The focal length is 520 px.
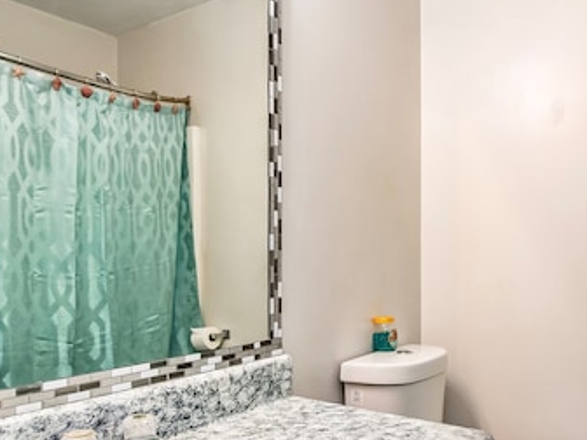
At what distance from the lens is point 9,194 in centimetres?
87

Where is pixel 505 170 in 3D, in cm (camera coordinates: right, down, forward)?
(73, -17, 171)

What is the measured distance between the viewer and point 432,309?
73.3 inches

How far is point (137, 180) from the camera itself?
1055 mm

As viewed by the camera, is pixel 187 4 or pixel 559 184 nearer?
pixel 187 4

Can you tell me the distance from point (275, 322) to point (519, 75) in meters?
1.17

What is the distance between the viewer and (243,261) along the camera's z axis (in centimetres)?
121

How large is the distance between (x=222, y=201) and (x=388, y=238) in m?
0.72

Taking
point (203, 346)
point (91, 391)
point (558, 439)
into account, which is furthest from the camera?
point (558, 439)

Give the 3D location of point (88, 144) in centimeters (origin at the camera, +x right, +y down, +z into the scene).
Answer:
(-35, -13, 99)

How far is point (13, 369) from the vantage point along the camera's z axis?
85cm

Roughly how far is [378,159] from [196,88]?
2.34 ft

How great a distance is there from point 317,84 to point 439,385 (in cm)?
95

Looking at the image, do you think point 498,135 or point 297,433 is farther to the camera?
point 498,135

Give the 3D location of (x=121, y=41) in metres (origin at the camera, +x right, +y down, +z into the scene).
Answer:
(-0.31, -0.33, 1.04)

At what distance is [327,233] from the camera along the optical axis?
4.75 ft

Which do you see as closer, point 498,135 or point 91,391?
point 91,391

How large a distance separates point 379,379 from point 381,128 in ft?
2.62

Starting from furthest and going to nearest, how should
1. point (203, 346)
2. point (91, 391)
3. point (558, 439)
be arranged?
point (558, 439)
point (203, 346)
point (91, 391)

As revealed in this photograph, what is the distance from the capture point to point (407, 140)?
72.4 inches

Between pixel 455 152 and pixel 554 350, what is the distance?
76cm

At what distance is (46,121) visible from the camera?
3.05 ft

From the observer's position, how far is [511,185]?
5.54ft
